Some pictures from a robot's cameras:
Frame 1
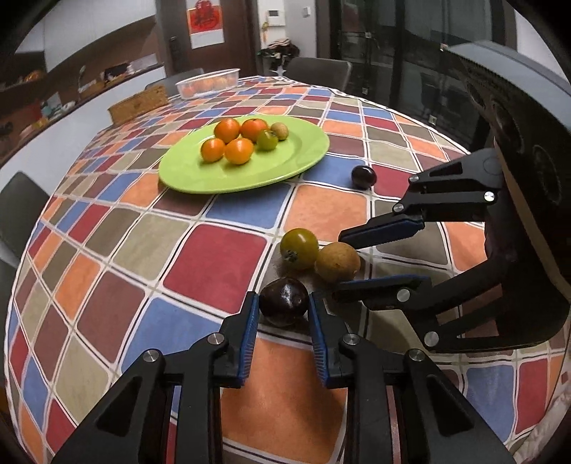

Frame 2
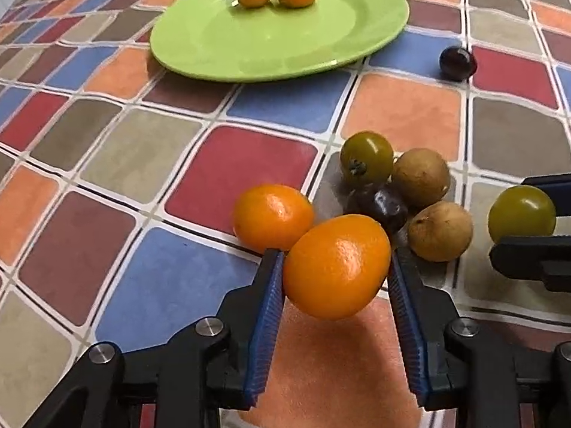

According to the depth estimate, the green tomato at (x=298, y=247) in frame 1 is 13.8 cm from the camera.
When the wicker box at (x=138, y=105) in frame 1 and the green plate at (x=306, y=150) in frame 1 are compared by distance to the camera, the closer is the green plate.
